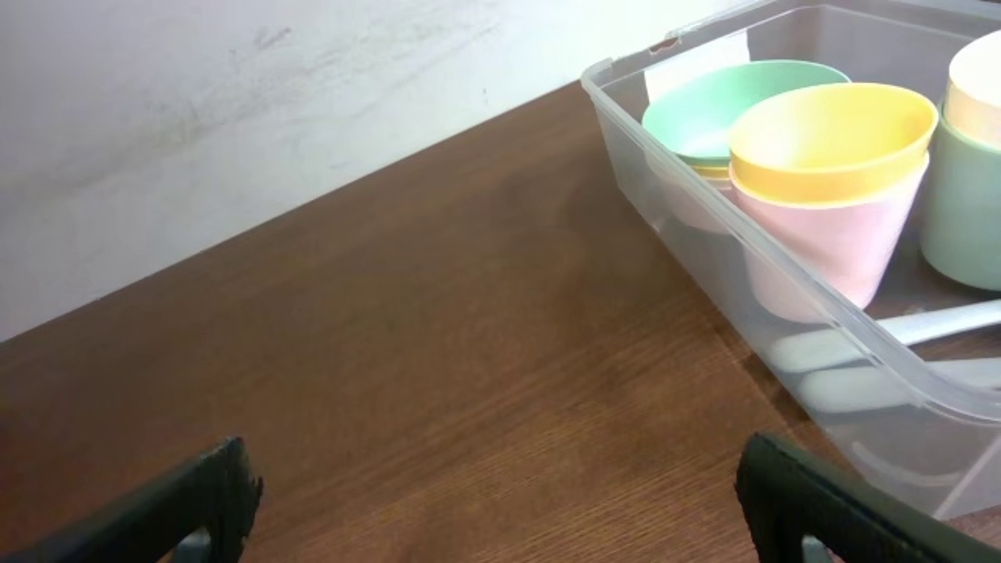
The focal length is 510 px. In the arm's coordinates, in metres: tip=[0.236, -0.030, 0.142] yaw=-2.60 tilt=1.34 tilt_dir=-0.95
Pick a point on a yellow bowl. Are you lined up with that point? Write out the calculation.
Yellow bowl: at (829, 141)
Going straight down, the gripper lands: below the picture
Gap right in the picture ≈ 0.145 m
Gap up in the picture ≈ 0.180 m
Picture right, in the arm's axes = (cos(yaw), sin(yaw)) = (cos(-2.60), sin(-2.60)) = (-0.857, -0.516)
Picture up, in the arm's axes = (-sin(yaw), cos(yaw)) = (0.516, -0.857)
Move = gap right · picture right + gap up · picture up = 0.145 · (-0.857, -0.516) + 0.180 · (0.516, -0.857) = (-0.031, -0.229) m
Goal = tip + move = (0.236, -0.030) + (-0.031, -0.229) = (0.205, -0.259) m
Length of the move = √((-0.031)² + (-0.229)²) = 0.231 m
Lined up (within 0.02 m)? 0.231 ≥ 0.02, so no
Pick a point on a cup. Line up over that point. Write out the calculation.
Cup: at (961, 229)
Going straight down, the gripper lands: below the picture
Gap right in the picture ≈ 0.187 m
Gap up in the picture ≈ 0.142 m
Picture right, in the arm's axes = (cos(yaw), sin(yaw)) = (cos(-2.60), sin(-2.60)) = (-0.857, -0.516)
Picture up, in the arm's axes = (-sin(yaw), cos(yaw)) = (0.516, -0.857)
Move = gap right · picture right + gap up · picture up = 0.187 · (-0.857, -0.516) + 0.142 · (0.516, -0.857) = (-0.087, -0.218) m
Goal = tip + move = (0.236, -0.030) + (-0.087, -0.218) = (0.149, -0.248) m
Length of the move = √((-0.087)² + (-0.218)²) = 0.235 m
Lined up before moving (within 0.02 m)? 0.235 ≥ 0.02, so no
